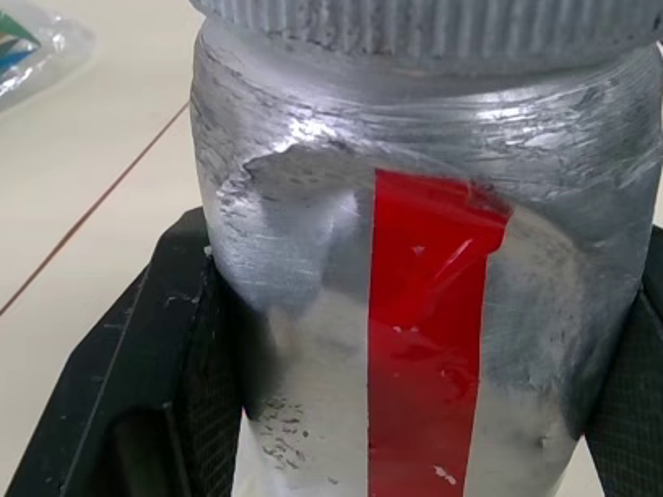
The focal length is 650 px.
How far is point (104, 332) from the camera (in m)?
0.066
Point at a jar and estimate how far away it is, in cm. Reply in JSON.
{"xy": [426, 101], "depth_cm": 5.5}
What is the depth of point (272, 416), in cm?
7.6
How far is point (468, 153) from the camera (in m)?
0.056
